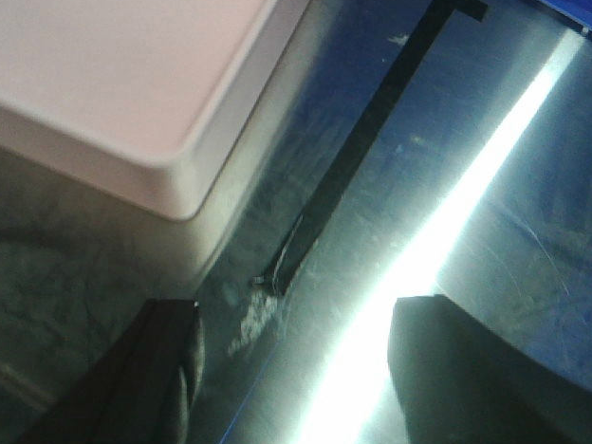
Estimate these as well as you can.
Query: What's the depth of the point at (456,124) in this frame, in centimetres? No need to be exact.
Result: The point at (456,124) has a depth from the camera of 29 cm.
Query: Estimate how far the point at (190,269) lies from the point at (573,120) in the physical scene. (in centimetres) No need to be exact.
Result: The straight-line distance between the point at (573,120) and the point at (190,269) is 26 cm.
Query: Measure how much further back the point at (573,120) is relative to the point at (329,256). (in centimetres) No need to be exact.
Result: The depth of the point at (573,120) minus the depth of the point at (329,256) comes out to 5 cm.
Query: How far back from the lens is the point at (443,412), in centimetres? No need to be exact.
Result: The point at (443,412) is at a depth of 9 cm.
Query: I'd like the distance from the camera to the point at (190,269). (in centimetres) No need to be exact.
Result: The camera sees the point at (190,269) at a depth of 24 cm.
